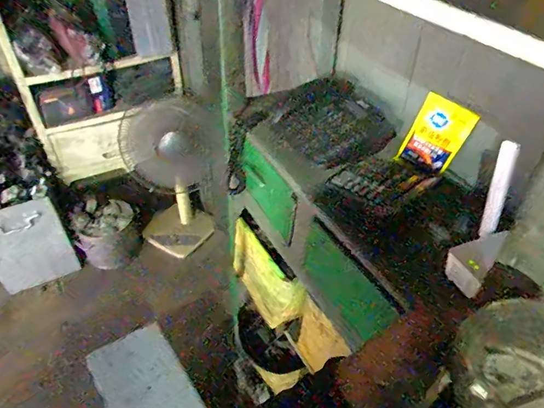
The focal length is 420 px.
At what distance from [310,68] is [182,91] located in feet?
3.425

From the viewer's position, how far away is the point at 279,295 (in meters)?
0.929

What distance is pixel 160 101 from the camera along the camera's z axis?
5.905 feet

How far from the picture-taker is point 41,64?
1.565 metres

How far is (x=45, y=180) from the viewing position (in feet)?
5.749

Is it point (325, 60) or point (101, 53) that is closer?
point (325, 60)

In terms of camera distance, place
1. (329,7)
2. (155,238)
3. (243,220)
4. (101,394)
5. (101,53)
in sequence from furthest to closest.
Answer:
(155,238) → (101,53) → (101,394) → (243,220) → (329,7)

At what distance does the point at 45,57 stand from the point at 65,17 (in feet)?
0.735

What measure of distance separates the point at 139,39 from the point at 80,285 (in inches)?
45.71

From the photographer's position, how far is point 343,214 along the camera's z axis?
0.622 m

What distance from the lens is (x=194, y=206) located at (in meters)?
2.035

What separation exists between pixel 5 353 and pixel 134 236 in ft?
2.325

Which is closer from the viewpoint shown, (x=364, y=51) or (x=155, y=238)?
(x=364, y=51)

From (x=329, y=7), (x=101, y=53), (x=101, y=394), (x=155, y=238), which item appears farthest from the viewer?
(x=155, y=238)

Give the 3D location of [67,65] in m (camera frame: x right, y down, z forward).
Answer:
(-0.792, -0.537, 1.633)

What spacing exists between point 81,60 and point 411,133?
1.347 meters

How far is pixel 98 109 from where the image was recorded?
1.807 metres

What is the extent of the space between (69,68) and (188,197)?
0.713m

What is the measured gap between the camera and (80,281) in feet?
6.572

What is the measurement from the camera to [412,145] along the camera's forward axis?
72.6 centimetres

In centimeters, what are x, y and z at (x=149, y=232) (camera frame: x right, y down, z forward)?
(-59.8, 14.0, 205.2)

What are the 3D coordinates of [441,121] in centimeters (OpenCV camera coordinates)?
(27.7, -13.5, 68.9)
